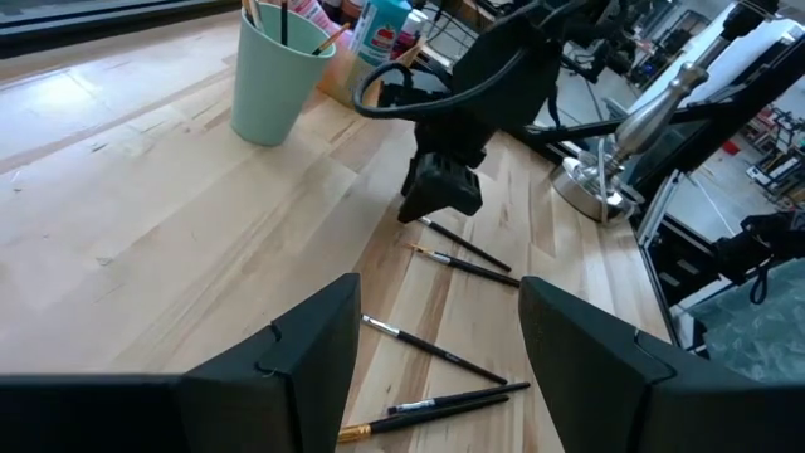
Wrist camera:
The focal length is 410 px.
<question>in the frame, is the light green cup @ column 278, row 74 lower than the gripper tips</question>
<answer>No.</answer>
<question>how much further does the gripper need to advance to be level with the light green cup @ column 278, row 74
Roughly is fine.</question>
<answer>26 cm.</answer>
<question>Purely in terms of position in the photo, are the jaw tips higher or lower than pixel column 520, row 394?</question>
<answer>Higher.</answer>
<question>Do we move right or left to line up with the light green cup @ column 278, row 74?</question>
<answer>Left.</answer>
